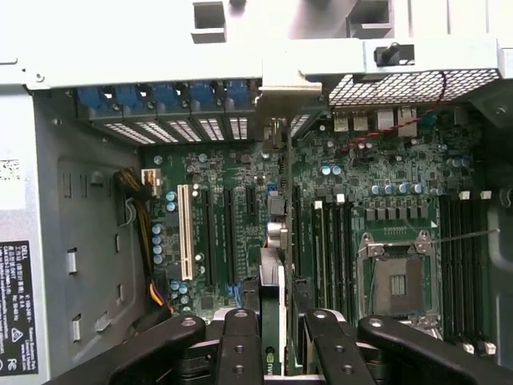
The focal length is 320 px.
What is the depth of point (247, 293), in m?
0.134
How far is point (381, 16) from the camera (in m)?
0.287
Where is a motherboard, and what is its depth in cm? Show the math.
Pixel: (385, 202)
Endpoints: (153, 237), (486, 222)
Size in pixels = sqrt((486 - 153)^2 + (237 - 222)^2) = 333 px
Actual size ≈ 31.6 cm
Depth = focal length * actual size / size in pixels = 320 * 31.6 / 333 = 30.4 cm
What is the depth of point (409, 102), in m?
0.258
